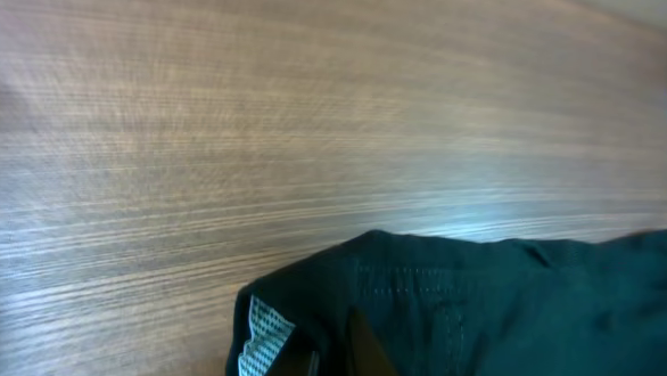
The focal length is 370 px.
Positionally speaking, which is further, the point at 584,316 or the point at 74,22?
the point at 584,316

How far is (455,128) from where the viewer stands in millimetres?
269

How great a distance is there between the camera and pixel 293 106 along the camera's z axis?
216 mm

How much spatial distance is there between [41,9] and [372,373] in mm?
212

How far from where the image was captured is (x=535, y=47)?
338mm

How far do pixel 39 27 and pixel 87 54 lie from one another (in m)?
0.02

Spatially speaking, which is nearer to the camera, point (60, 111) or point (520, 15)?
point (60, 111)

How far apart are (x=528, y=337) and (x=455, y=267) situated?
0.08 meters

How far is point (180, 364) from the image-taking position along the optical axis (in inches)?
6.38

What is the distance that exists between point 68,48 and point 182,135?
0.06 metres

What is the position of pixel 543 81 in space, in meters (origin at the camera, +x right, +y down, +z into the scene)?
(0.190, -0.096, 0.331)

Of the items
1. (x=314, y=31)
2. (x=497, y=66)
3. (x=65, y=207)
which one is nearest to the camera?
(x=65, y=207)

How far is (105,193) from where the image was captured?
0.541 feet

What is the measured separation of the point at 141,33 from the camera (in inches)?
7.40

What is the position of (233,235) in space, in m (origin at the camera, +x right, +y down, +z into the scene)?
(-0.050, 0.024, 0.185)

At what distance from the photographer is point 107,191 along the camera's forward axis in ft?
0.54

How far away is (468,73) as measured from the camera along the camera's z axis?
0.948 feet

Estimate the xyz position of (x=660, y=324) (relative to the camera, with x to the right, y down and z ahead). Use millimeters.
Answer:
(286, 119, 315)

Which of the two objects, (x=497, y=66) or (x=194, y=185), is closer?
(x=194, y=185)

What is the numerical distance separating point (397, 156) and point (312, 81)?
0.236 ft

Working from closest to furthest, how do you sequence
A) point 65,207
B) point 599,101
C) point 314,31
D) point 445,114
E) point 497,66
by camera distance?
point 65,207, point 314,31, point 445,114, point 497,66, point 599,101

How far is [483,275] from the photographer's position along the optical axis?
0.811 feet

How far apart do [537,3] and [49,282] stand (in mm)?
434
